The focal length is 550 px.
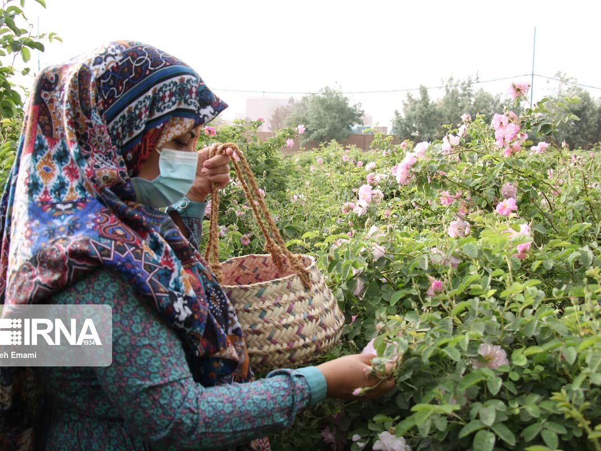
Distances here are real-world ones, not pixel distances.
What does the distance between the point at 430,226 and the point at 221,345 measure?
6.33 ft

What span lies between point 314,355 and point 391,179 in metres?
2.14

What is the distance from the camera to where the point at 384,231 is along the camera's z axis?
1.90 m

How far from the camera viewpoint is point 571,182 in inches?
93.2

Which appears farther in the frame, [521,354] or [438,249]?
[438,249]

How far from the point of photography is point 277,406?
1.15 m

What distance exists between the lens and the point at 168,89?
4.05ft

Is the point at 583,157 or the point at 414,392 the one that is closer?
the point at 414,392

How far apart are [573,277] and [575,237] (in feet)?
1.65

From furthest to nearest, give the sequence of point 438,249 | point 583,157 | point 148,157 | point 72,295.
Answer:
point 583,157, point 438,249, point 148,157, point 72,295

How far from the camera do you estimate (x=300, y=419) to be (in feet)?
6.04

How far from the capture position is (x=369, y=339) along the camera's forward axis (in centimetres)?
159

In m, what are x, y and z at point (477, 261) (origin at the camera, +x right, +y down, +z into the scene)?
(0.51, 0.10, 1.57)

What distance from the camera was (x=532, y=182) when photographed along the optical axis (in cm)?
243

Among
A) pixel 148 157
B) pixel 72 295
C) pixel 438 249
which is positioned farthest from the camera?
pixel 438 249

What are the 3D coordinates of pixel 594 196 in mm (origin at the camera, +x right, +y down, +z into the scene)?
(1236, -122, 2313)

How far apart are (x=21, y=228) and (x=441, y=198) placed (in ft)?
7.17

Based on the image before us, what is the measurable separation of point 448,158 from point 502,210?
0.46 meters

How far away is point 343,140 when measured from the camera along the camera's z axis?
3524cm

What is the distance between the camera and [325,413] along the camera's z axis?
170 cm

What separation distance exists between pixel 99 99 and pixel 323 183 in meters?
6.04

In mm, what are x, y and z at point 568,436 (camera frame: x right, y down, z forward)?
(510, 401, 1049)

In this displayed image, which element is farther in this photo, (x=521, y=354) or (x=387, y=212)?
(x=387, y=212)
